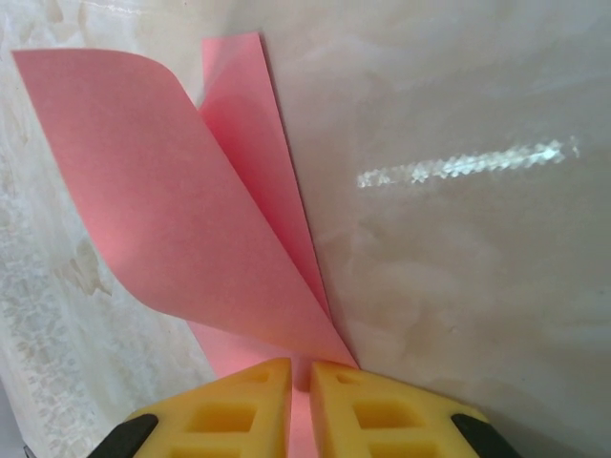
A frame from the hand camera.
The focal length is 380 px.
the table at (458, 287) depth (from camera) ... 2.5 inches
camera distance the surface at (153, 385) minus the surface at (54, 93) ... 3.6 inches
the table at (458, 287) ↔ the surface at (198, 206) distance ... 2.1 inches
range the surface at (301, 255) to the surface at (153, 385) ... 4.8 inches
the surface at (431, 281) depth value ... 2.6 inches
dist the surface at (307, 431) to the surface at (431, 281) ... 2.2 inches
farther one between the surface at (307, 431) and the surface at (98, 57) ... The surface at (307, 431)
